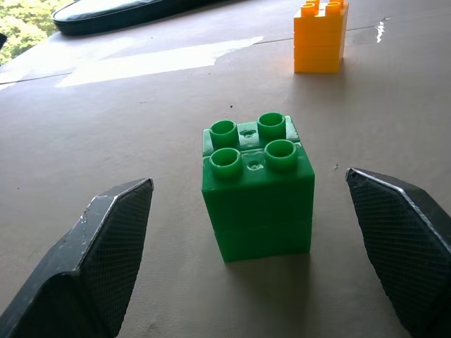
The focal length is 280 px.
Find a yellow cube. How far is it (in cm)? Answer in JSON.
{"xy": [320, 36], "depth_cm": 20.4}
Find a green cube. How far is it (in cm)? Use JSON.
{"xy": [257, 189], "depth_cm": 8.7}
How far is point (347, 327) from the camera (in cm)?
8.6
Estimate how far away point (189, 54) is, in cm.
30.4
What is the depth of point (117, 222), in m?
0.070
